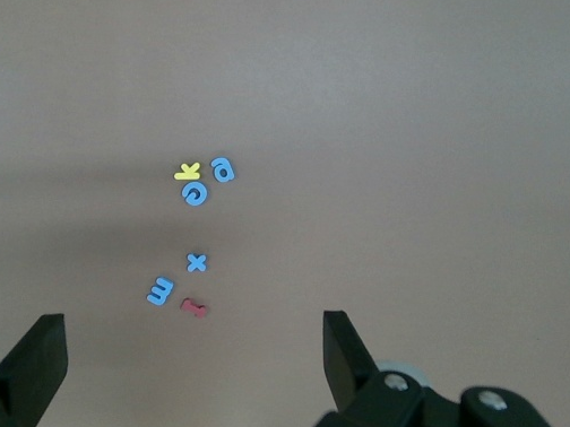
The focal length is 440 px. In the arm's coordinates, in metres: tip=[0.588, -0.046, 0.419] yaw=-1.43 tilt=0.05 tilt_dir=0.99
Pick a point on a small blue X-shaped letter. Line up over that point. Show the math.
Small blue X-shaped letter: pixel (196, 261)
Spot straight below the gripper: (223, 179)
Offset right in the picture ~ -0.039 m
Offset up in the picture ~ -0.111 m
Picture right, in the arm's axes = (cos(yaw), sin(yaw)) = (cos(-1.43), sin(-1.43)) = (0.140, -0.990)
Picture up, in the arm's axes = (-sin(yaw), cos(yaw)) = (0.990, 0.140)
Move = offset right * picture right + offset up * picture up = -0.039 * (0.140, -0.990) + (-0.111) * (0.990, 0.140) = (-0.115, 0.023) m
New position = tip + move = (0.588, -0.046) + (-0.115, 0.023) = (0.473, -0.023) m
Distance to move = sqrt((-0.115)**2 + 0.023**2) = 0.117 m
Lined up to begin with (within 0.02 m)? 0.117 >= 0.02, so no
